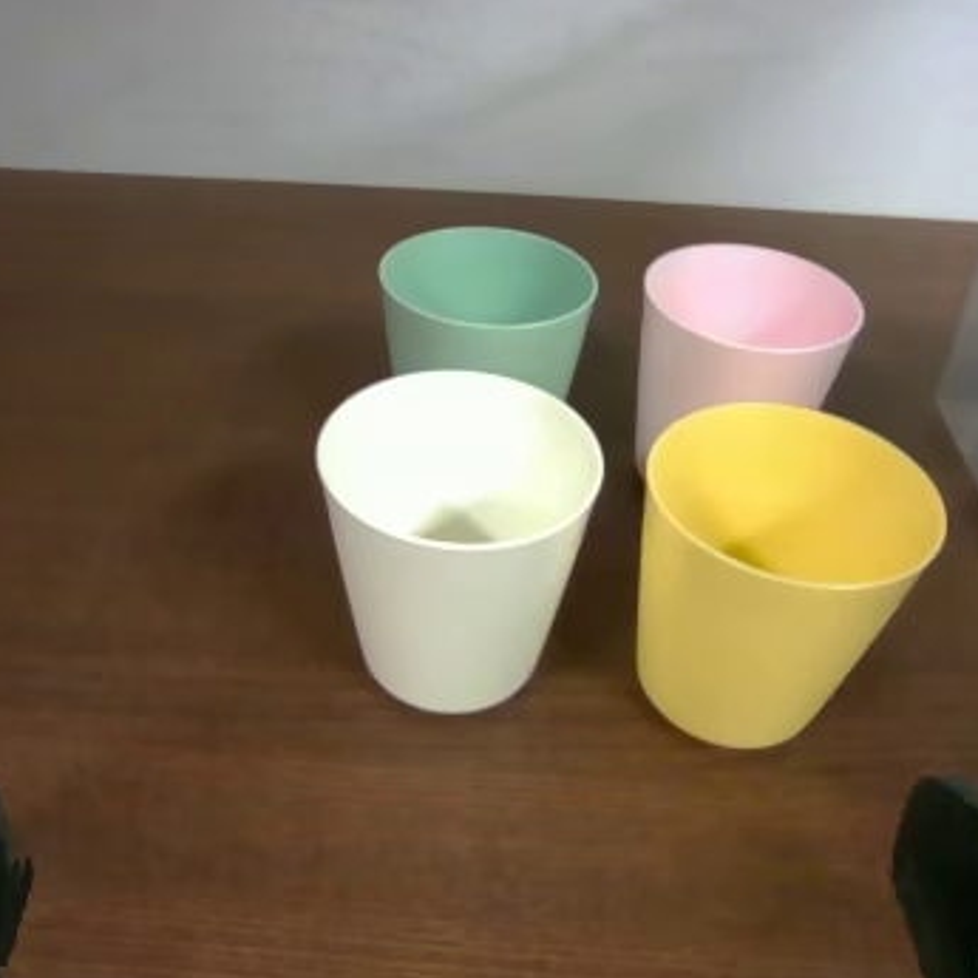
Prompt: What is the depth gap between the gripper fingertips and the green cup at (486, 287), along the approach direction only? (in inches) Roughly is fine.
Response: 12 in

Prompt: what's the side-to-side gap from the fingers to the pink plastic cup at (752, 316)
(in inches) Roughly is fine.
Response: 4 in right

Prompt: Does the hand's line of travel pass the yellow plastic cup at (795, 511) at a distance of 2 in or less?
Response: No

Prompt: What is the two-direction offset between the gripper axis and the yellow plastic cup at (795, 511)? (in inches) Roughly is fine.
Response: 4 in right, then 2 in down

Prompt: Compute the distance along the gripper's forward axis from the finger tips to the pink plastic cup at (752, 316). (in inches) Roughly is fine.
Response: 11 in

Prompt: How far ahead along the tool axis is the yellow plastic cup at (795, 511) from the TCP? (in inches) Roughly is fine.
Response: 7 in

